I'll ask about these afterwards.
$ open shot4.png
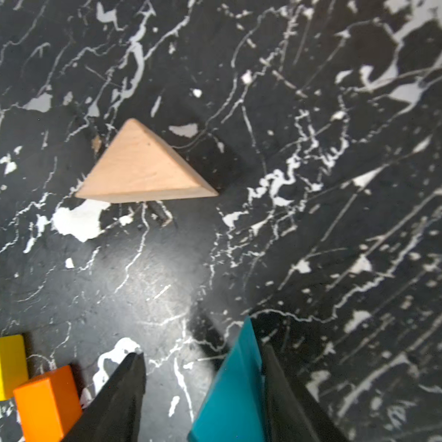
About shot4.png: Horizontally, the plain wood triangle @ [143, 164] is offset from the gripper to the left.
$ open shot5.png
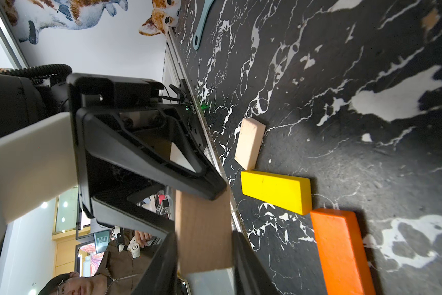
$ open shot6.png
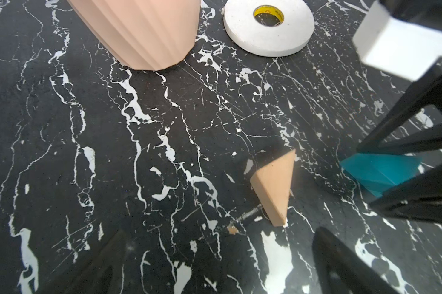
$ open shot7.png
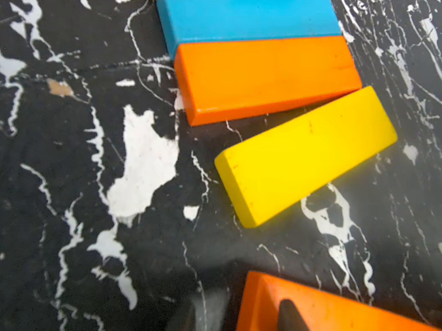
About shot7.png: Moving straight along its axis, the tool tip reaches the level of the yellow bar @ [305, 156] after 4 centimeters.
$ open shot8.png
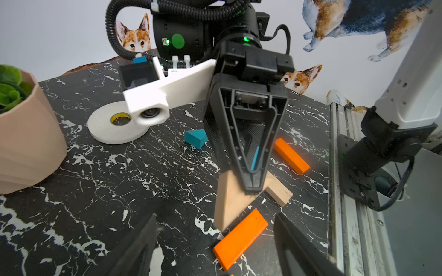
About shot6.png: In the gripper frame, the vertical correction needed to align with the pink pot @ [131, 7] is 9 centimeters up.
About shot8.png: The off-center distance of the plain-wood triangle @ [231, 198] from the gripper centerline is 1 centimeter to the right.
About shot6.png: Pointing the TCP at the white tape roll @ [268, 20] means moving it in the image up.
